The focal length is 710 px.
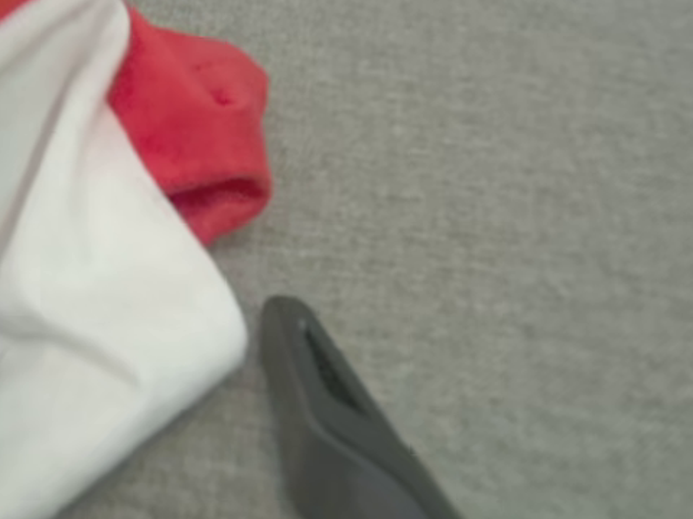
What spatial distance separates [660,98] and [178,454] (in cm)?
11.8

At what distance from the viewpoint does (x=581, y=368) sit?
0.11 m

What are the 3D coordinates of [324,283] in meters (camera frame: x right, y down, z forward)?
(-0.004, 0.003, 0.109)

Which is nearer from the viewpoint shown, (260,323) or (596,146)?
(260,323)

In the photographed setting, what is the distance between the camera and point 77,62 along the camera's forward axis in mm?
96

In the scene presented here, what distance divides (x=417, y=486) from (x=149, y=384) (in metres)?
0.03

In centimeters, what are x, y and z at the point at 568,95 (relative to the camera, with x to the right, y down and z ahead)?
(4.0, -3.1, 15.1)

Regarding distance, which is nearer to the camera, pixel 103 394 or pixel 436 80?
pixel 103 394

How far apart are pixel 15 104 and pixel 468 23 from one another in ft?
0.34

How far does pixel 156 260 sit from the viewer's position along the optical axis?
0.306ft

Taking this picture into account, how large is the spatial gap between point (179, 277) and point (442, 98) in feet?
0.23

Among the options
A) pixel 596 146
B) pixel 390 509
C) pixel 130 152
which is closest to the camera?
pixel 390 509

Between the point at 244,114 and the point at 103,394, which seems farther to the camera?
the point at 244,114

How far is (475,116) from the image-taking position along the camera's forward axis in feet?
0.46

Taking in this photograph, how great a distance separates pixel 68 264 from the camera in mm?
89

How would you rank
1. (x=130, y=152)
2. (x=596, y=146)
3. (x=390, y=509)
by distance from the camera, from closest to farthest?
(x=390, y=509) → (x=130, y=152) → (x=596, y=146)

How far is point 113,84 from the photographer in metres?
0.10

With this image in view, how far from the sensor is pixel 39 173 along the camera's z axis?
91 millimetres

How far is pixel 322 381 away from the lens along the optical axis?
0.298 ft

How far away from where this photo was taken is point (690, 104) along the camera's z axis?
15.8cm

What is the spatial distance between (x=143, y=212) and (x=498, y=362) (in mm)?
54

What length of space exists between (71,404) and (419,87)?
0.09 m

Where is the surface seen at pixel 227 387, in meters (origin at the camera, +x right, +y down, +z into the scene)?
(-0.016, 0.017, 0.095)
